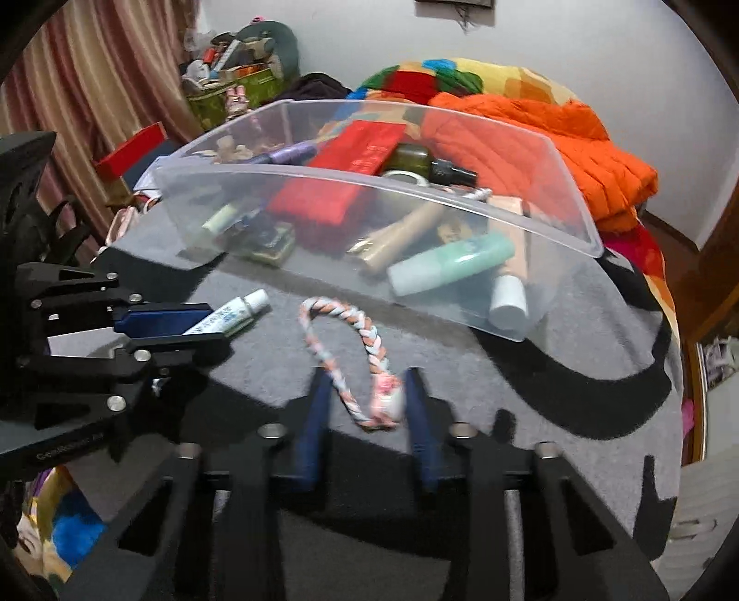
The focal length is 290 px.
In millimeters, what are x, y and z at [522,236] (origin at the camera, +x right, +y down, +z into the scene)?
(58, -25, 90)

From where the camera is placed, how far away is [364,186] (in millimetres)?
102

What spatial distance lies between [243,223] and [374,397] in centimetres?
12.1

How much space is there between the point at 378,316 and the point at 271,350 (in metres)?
0.059

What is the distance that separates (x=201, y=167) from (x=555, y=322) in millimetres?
227

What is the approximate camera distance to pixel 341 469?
103 mm

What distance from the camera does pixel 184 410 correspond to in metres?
0.117

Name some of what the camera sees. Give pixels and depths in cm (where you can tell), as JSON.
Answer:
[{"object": "tube", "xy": [230, 315], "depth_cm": 14.0}, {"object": "clear plastic bin", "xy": [415, 189]}]

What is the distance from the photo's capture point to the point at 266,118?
0.718 ft

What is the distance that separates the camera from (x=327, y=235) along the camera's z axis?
134 mm

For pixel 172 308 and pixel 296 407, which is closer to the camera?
pixel 296 407

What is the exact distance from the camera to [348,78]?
133.6cm

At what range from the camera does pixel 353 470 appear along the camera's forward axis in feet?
0.337

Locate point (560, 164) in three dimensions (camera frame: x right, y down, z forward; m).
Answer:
(0.121, -0.087, 0.128)

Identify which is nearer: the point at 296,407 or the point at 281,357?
the point at 296,407

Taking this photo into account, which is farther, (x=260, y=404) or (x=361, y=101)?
(x=361, y=101)

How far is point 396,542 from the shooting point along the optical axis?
0.082m

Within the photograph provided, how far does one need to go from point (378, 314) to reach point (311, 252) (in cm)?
4.9
